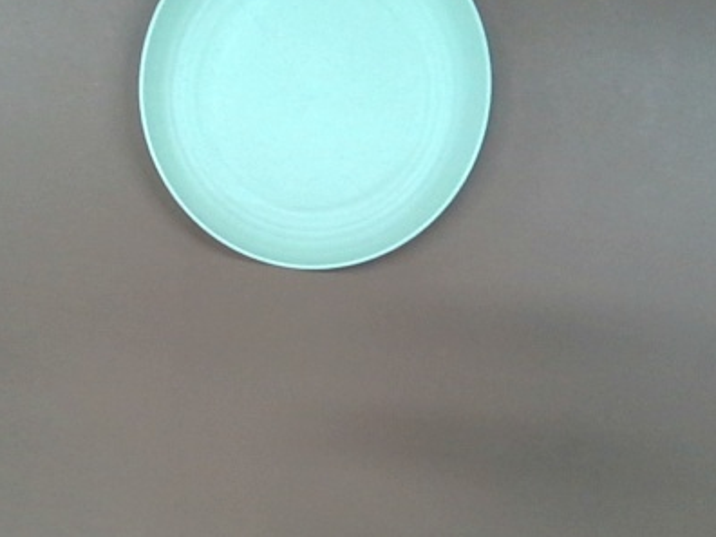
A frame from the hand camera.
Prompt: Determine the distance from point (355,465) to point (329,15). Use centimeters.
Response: 32.3 cm.

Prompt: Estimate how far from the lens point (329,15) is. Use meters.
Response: 0.472 m.

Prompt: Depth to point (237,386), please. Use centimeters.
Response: 51.2 cm.

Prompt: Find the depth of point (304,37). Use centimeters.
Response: 47.2 cm.

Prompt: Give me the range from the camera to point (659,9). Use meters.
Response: 0.496 m.

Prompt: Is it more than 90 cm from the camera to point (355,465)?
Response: No.

